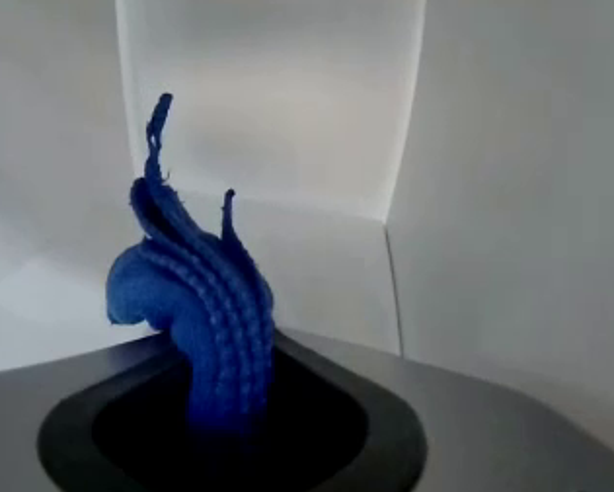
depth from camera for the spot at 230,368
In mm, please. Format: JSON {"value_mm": 91}
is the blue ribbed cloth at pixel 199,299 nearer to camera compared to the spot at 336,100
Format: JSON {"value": true}
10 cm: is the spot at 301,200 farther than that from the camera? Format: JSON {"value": true}
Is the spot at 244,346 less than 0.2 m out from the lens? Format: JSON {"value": true}
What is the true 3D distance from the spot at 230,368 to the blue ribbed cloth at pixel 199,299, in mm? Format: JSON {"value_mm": 24}
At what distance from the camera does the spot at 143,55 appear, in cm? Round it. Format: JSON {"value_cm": 20}
